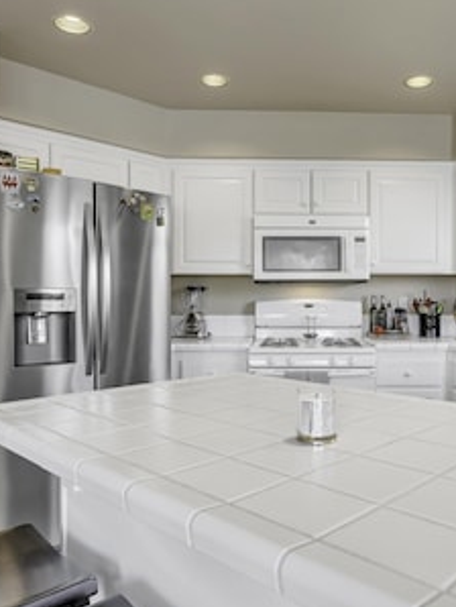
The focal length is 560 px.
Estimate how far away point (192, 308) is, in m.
4.03
